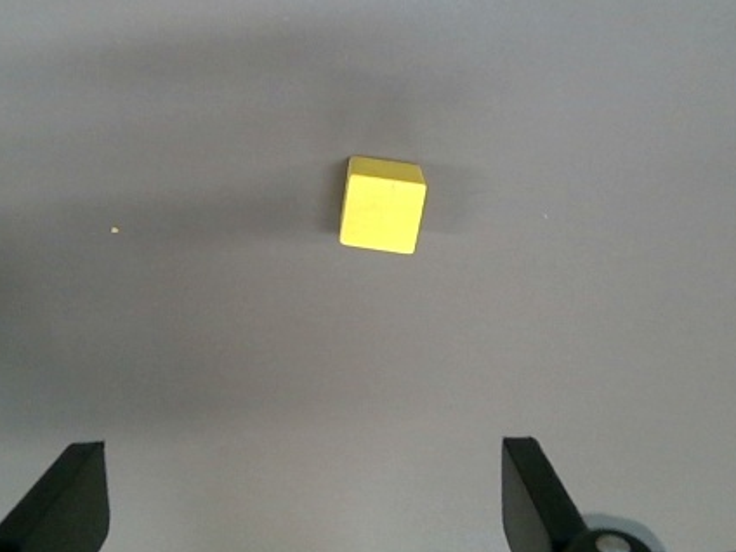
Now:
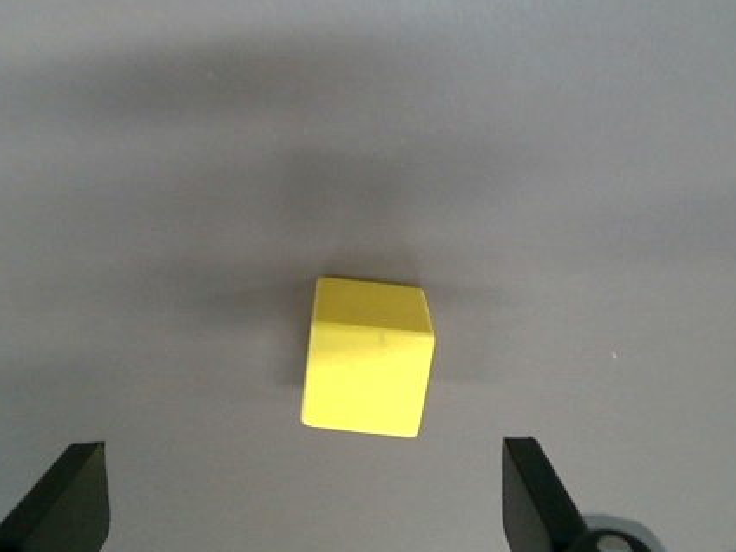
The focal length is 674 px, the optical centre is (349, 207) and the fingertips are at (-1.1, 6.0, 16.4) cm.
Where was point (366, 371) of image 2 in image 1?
[382, 207]
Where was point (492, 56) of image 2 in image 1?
[469, 13]
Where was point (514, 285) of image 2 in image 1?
[486, 165]
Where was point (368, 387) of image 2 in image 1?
[383, 218]
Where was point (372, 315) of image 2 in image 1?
[386, 173]
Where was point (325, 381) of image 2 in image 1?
[355, 214]
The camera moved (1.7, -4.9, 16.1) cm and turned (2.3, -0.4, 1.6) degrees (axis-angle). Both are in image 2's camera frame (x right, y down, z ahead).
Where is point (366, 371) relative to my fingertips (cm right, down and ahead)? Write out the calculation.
Same point in image 1: (382, 207)
Lens distortion: small
Corrected for the turn = (382, 207) rotated by (-2.3, 0.4, -1.6) degrees = (387, 233)
Disparity in y = 233 - 371 = -138 px
Pixels from centre = 233 - 207 = 26 px
Depth = (focal length * move down - pixels from centre * move ahead) / disparity = (674 * (-4.9) - 26 * 16.1) / (-138) = (-3302.6 - 418.6) / (-138) = -3721.2 / (-138) = 27.0 cm
Right of the camera = (x - centre x) * depth / focal length = (366 - 349) * 27.0 / 674 = 0.7 cm
Down from the camera = (y - centre y) * depth / focal length = (371 - 207) * 27.0 / 674 = 6.6 cm
From the fingertips = (right, down, depth) - fingertips = (0.7, 6.6, 27.0) - (-1.1, 6.0, 16.4) = (1.8, 0.6, 10.6) cm
If I closed now, would that point be between the fingertips? no
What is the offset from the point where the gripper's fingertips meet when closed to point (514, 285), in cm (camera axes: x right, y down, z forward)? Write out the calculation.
Same point in image 1: (486, 165)
Lens distortion: small
Corrected for the turn = (486, 165) rotated by (-2.3, 0.4, -1.6) degrees = (490, 188)
Disparity in y = 188 - 285 = -97 px
Pixels from centre = 188 - 207 = -19 px
Depth = (focal length * move down - pixels from centre * move ahead) / disparity = (674 * (-4.9) - (-19) * 16.1) / (-97) = (-3302.6 - (-305.9)) / (-97) = -2996.7 / (-97) = 30.9 cm
Right of the camera = (x - centre x) * depth / focal length = (514 - 349) * 30.9 / 674 = 7.6 cm
Down from the camera = (y - centre y) * depth / focal length = (285 - 207) * 30.9 / 674 = 3.6 cm
From the fingertips = (right, down, depth) - fingertips = (7.6, 3.6, 30.9) - (-1.1, 6.0, 16.4) = (8.7, -2.4, 14.5) cm
If I closed now, would that point be between the fingertips? no
